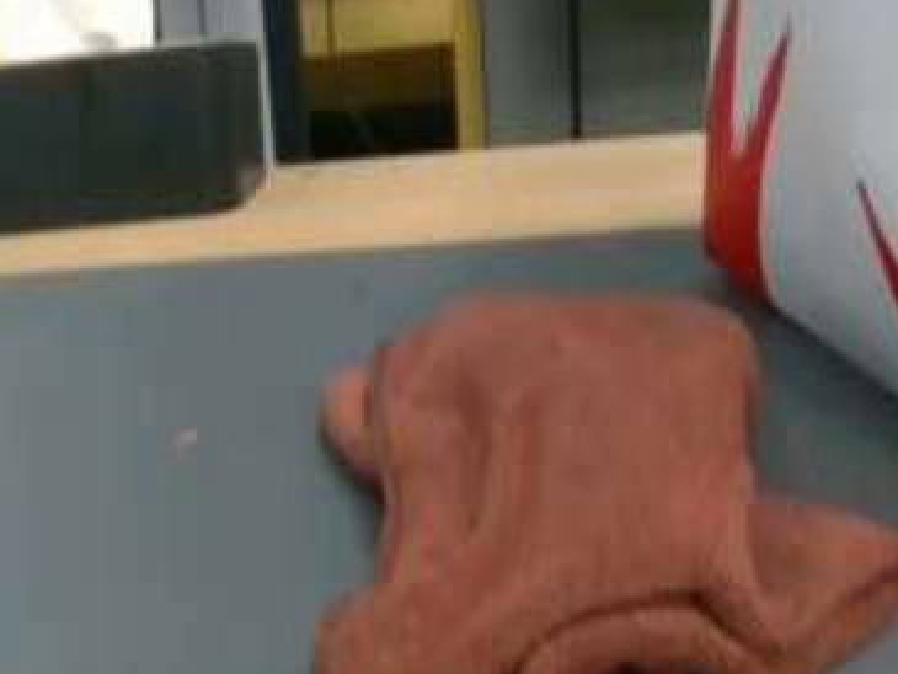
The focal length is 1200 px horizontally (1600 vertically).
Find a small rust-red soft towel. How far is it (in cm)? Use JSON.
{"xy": [591, 559], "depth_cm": 23.2}
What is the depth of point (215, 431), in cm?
40.6
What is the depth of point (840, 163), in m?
0.349
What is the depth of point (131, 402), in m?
0.441
